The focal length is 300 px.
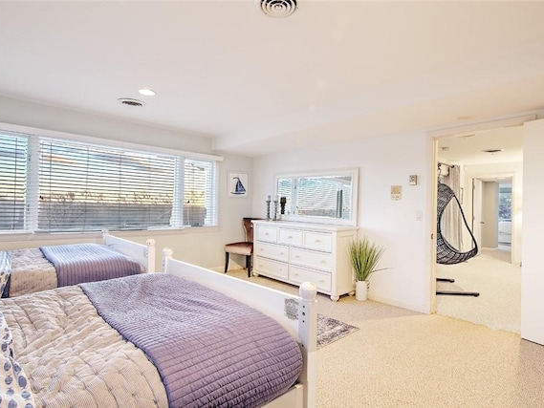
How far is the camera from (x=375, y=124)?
3.20 meters

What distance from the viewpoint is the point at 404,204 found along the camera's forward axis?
351 centimetres

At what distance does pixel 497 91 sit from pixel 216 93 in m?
2.33

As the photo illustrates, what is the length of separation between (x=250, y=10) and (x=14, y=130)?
2963 millimetres

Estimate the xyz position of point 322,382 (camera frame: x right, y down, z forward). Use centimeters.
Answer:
(34, 119, 199)

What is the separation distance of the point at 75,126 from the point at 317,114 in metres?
2.84

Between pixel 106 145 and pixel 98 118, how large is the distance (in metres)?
0.33

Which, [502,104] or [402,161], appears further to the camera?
[402,161]

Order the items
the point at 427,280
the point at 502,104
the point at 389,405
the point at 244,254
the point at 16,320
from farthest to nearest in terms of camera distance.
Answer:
the point at 244,254, the point at 427,280, the point at 502,104, the point at 389,405, the point at 16,320

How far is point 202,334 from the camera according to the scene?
1.13 m

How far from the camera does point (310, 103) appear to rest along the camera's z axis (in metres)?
3.16

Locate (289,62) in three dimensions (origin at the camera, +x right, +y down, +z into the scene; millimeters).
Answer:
(131, -1064, 2264)

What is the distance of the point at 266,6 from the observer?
1.63 metres

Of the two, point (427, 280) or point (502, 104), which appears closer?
point (502, 104)

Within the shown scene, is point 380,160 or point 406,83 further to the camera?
point 380,160

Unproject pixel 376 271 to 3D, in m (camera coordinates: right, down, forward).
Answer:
(1.31, 0.85, 3.76)

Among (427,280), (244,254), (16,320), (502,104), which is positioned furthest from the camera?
(244,254)

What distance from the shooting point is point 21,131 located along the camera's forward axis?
3.20 meters

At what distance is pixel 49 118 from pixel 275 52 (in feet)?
9.32

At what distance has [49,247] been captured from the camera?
308 cm

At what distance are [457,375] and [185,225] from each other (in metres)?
3.72

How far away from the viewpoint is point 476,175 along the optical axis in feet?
22.7

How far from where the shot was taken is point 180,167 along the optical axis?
14.9 feet
